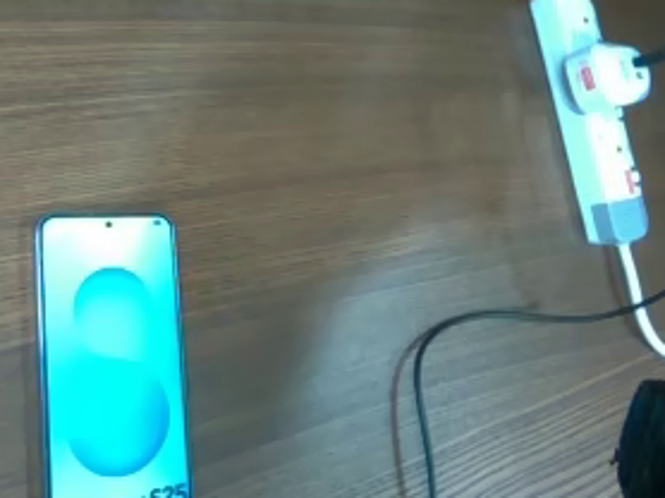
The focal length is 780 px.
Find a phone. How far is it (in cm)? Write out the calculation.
Position in the image: (108, 293)
Edge pixels: (42, 382), (184, 377)
Size in pixels = √((184 − 42)² + (382 − 377)²) = 142 px
True size ≈ 6.8 cm
Distance = focal length × true size ÷ size in pixels = 780 × 6.8 ÷ 142 = 37.4 cm
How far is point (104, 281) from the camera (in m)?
0.367
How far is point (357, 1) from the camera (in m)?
0.518
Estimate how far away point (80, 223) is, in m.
0.367
